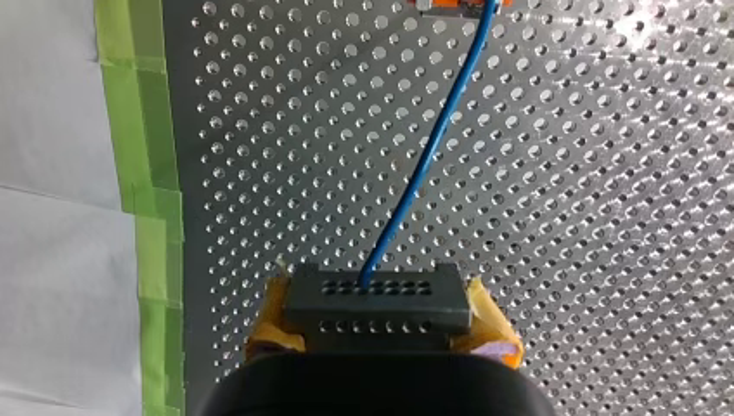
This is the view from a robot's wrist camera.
**Which one is closer up, the spot at pixel column 572, row 316 or the spot at pixel column 700, row 163?
[A] the spot at pixel column 572, row 316
[B] the spot at pixel column 700, row 163**
[B] the spot at pixel column 700, row 163

**Roughly how much farther back than the spot at pixel column 606, row 117 is the spot at pixel column 47, row 221?
[A] 3.8 cm
[B] 7.8 cm**
[B] 7.8 cm

**distance camera the perforated table located at column 606, row 217
[A] 40.3 cm
[B] 20.8 cm
[C] 78.1 cm**
[A] 40.3 cm

**Which is farther away in this picture, the spot at pixel column 502, row 110 or the spot at pixel column 127, row 255?
[A] the spot at pixel column 502, row 110
[B] the spot at pixel column 127, row 255**
[B] the spot at pixel column 127, row 255

